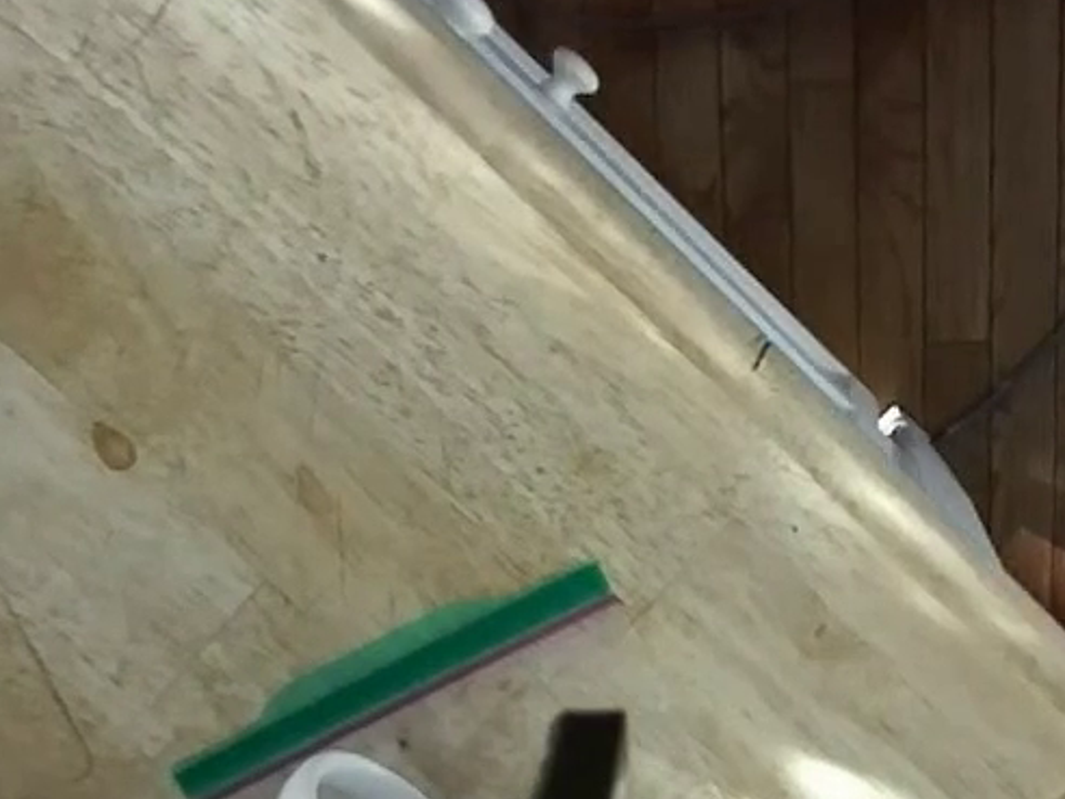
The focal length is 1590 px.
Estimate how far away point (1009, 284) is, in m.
1.418
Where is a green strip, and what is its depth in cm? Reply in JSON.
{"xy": [470, 631], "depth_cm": 52.8}
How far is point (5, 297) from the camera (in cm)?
51.7
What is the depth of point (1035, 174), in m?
1.398
